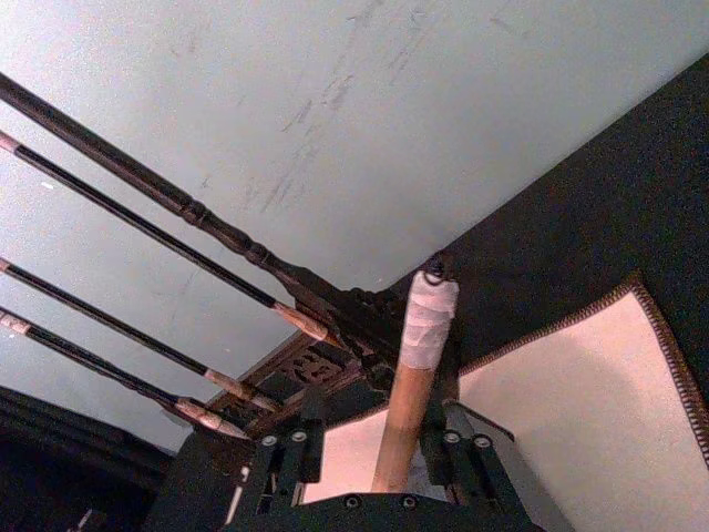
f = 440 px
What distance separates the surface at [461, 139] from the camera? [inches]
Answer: 13.7 in
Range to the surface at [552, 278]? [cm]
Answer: 27.7 cm
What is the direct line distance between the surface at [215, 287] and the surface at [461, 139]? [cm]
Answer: 34.9 cm
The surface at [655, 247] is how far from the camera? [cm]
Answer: 22.5 cm
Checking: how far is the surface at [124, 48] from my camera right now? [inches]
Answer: 13.6 in
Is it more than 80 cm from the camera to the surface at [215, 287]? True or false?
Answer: false
